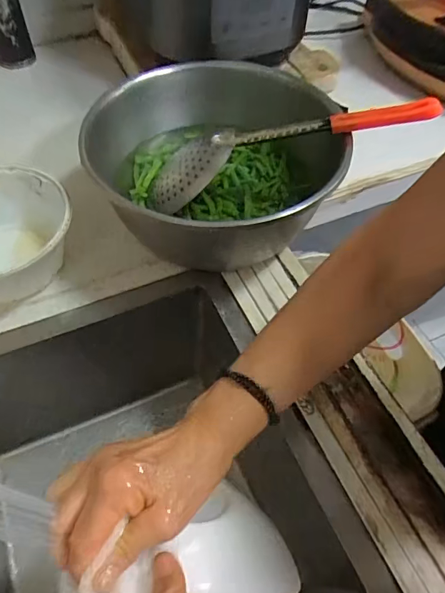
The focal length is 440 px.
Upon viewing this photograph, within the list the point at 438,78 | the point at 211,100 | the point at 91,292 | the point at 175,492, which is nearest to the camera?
the point at 175,492

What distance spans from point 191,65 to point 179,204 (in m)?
0.20

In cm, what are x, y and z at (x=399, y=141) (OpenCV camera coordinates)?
(29.2, -25.5, 71.6)

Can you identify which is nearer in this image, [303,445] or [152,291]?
[303,445]

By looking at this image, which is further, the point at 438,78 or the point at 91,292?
the point at 438,78

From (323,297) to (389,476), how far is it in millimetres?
191

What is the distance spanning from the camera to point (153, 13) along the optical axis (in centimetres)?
74.5

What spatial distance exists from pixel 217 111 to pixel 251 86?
0.07 m

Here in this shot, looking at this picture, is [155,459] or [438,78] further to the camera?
[438,78]

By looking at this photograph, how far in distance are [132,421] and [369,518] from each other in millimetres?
357

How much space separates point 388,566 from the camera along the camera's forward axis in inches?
14.22

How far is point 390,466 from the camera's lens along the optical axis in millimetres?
403

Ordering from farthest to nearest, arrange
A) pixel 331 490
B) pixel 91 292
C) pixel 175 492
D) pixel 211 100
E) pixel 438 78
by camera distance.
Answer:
pixel 438 78 > pixel 211 100 > pixel 91 292 > pixel 331 490 > pixel 175 492

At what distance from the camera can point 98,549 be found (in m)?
0.26

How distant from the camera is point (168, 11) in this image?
2.344 feet

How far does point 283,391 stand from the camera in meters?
0.32

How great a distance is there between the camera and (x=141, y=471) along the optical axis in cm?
26.7

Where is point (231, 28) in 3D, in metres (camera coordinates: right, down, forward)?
(0.012, -0.370, 0.591)

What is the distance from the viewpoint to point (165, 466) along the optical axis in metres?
0.28

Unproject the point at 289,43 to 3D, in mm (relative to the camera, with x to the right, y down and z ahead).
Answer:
(111, -418, 708)

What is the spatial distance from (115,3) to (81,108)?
0.20 metres

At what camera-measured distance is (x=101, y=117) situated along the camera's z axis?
0.46m

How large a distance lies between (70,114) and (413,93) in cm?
61.6
